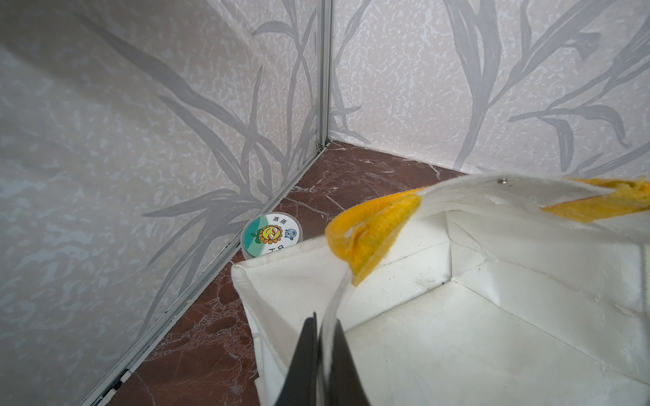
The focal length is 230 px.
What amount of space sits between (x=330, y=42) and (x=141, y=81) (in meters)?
0.456

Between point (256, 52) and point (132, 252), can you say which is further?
point (256, 52)

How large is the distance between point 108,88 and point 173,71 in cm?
7.5

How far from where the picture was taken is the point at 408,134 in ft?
2.035

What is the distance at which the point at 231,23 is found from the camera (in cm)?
33.7

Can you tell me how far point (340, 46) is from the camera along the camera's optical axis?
0.566m

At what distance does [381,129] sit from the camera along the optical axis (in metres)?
0.643

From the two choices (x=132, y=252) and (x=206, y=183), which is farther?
(x=206, y=183)

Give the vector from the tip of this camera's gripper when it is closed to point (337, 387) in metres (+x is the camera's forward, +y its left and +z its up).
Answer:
(-0.033, -0.004, 0.003)

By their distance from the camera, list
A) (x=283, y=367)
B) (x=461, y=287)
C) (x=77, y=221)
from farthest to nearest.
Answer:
1. (x=461, y=287)
2. (x=77, y=221)
3. (x=283, y=367)

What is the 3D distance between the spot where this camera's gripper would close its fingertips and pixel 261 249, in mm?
210

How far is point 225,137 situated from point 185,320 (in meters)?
0.265

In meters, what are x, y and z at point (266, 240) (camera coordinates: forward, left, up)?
(0.300, 0.075, -0.047)

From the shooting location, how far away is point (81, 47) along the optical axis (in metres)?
0.206

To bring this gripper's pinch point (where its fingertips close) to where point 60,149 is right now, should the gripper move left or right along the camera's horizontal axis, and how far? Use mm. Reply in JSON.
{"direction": "left", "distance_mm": 246}

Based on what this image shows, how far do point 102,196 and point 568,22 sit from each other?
0.752m

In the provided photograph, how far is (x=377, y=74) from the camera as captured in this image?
57.0 cm

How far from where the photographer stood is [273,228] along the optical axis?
12.35 inches

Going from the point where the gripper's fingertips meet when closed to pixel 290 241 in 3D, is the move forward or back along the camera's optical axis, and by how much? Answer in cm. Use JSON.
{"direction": "forward", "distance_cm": 20.4}

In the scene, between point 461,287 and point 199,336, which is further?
point 461,287

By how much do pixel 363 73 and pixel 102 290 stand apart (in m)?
0.629

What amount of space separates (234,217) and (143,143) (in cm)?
21.0

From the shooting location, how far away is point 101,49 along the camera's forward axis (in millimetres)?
218

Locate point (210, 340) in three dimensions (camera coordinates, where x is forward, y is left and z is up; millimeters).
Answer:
(292, 145, -167)

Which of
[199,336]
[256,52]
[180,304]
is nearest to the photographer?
[199,336]

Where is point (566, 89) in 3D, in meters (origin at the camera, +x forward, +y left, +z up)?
(0.448, -0.479, 0.208)

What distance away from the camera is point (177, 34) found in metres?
0.275
